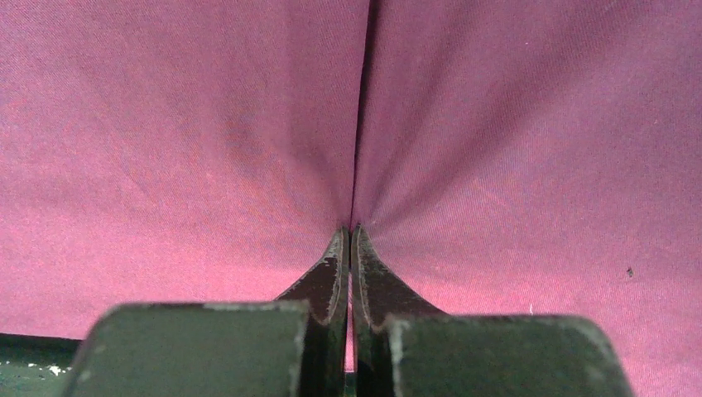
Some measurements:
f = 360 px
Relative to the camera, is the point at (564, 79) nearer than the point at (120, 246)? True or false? true
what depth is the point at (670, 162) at about 5.1 in
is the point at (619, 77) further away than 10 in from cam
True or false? false
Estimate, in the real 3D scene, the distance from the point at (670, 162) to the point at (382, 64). about 4.4 in
